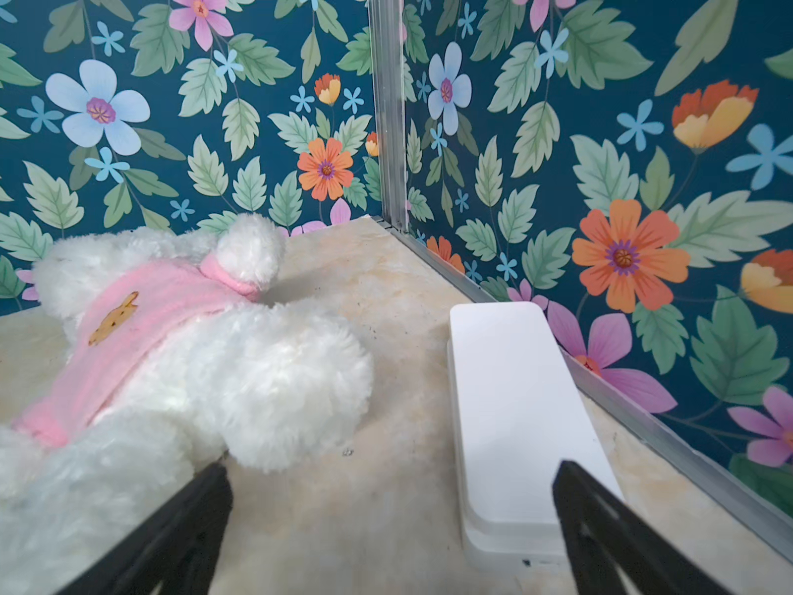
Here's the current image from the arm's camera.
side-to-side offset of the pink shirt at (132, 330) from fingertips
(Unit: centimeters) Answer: left by 13.7
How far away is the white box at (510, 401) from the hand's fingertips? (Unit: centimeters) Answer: 11.4
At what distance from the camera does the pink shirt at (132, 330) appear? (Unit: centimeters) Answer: 18.0
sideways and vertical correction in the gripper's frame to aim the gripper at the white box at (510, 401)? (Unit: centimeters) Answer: right by 6.9, then down by 4.7
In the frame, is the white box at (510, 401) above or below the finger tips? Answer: above
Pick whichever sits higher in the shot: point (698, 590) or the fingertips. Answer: the fingertips
